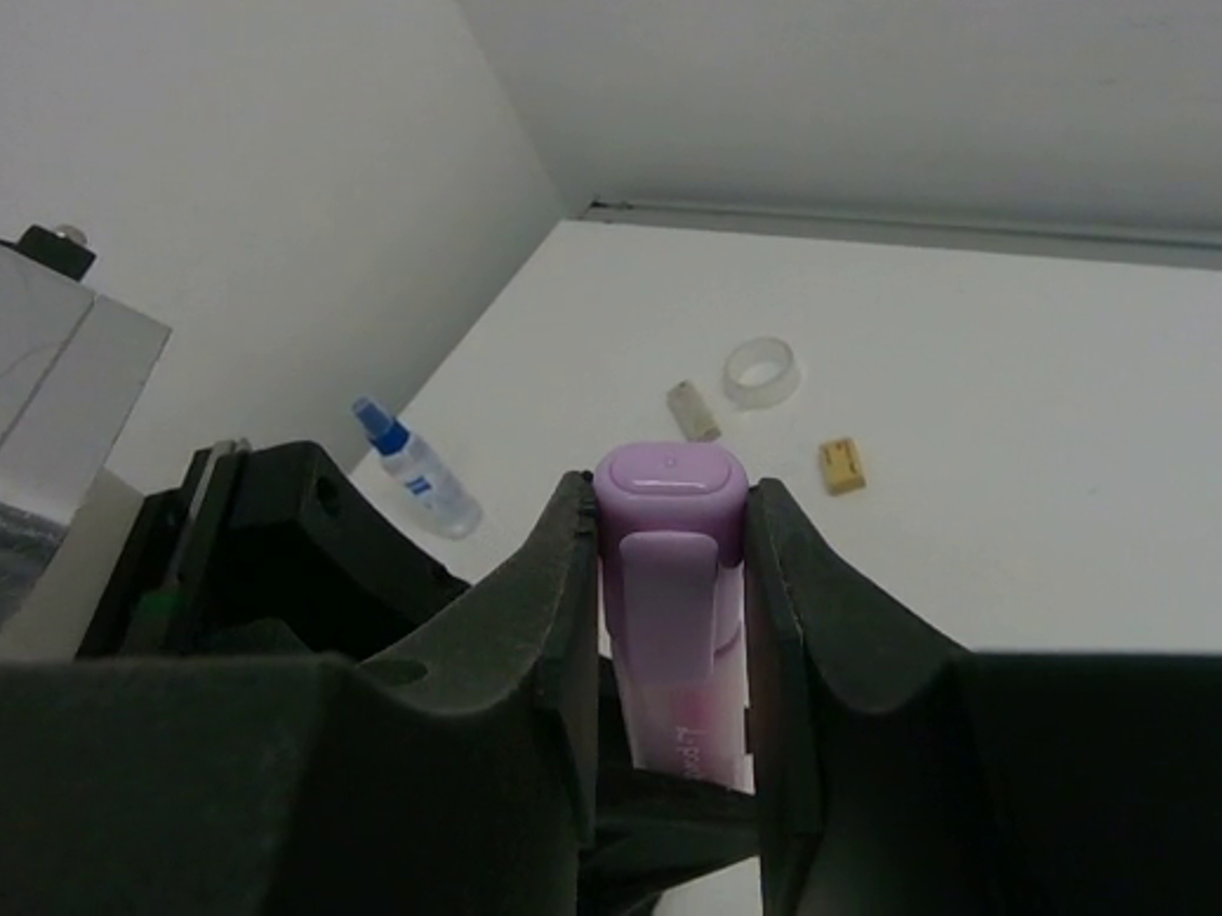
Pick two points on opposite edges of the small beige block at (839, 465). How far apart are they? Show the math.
Physical span ≈ 3.5 cm
Edges: (833, 439), (847, 494)
Span in pixels = √((847 − 833)² + (494 − 439)²) = 57 px
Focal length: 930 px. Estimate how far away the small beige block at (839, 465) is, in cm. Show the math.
Depth = focal length × physical span ÷ span in pixels = 930 × 3.5 ÷ 57 = 57.1 cm
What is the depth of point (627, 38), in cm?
79.6
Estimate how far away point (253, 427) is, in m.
0.76
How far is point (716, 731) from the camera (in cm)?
17.4
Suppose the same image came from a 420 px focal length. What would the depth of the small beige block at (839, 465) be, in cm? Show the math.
Depth = focal length × physical span ÷ span in pixels = 420 × 3.5 ÷ 57 = 25.8 cm
